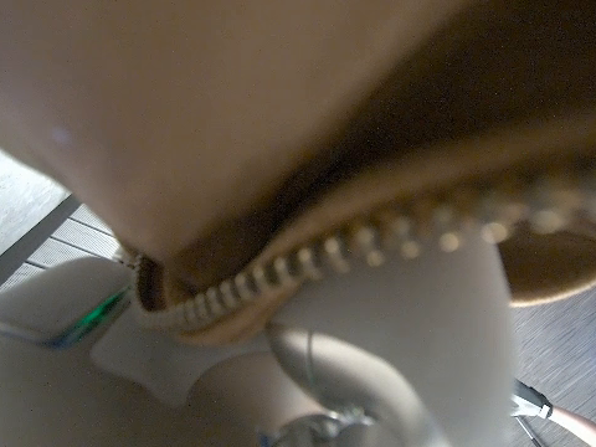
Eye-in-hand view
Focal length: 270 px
The image puts point column 9, row 258 at a depth of 127 cm.
The camera sees point column 19, row 252 at a depth of 132 cm.
Relative to the camera, point column 75, row 227 sits at a depth of 166 cm.
How much farther point column 36, row 206 is than point column 0, row 224 from the camera: 27 cm.
Point column 3, row 253 sits 127 cm from the camera.
Seen from the camera, point column 41, row 226 lies at a depth of 151 cm.
